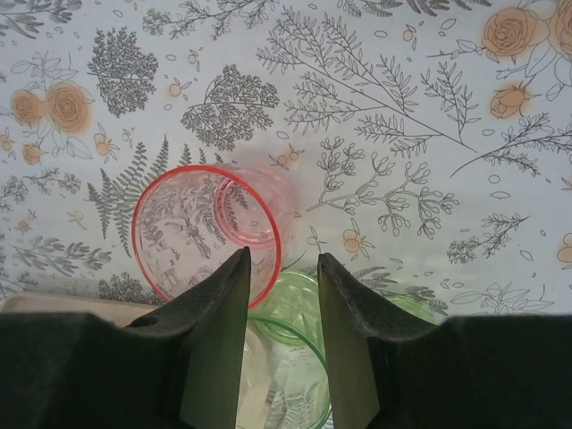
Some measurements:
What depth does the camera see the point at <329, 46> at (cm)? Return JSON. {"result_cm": 22.9}
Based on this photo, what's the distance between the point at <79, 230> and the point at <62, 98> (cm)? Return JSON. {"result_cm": 11.1}
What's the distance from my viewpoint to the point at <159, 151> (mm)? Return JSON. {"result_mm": 274}
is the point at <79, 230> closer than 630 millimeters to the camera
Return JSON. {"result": true}
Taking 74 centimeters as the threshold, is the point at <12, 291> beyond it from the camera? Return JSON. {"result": false}
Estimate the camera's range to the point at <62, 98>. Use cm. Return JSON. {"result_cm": 28.2}
